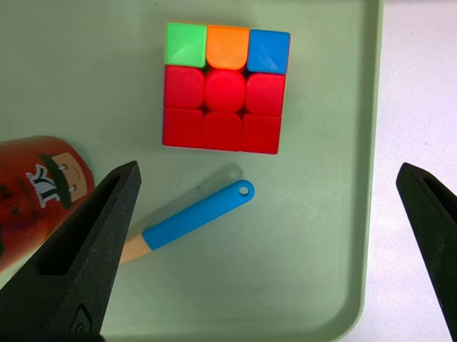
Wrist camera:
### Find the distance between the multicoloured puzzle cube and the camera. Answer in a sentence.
The z-distance from the camera to the multicoloured puzzle cube is 149 mm.

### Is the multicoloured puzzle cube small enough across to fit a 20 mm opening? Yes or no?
No

